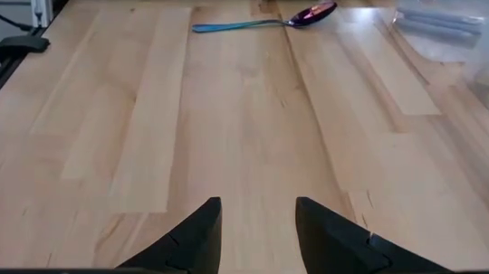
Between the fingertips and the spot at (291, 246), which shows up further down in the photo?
the spot at (291, 246)
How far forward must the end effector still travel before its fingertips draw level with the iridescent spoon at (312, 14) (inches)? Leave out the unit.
14.2
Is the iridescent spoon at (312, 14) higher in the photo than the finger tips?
yes
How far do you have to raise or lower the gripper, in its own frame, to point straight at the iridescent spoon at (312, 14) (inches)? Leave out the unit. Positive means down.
-3.9
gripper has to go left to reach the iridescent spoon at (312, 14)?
no
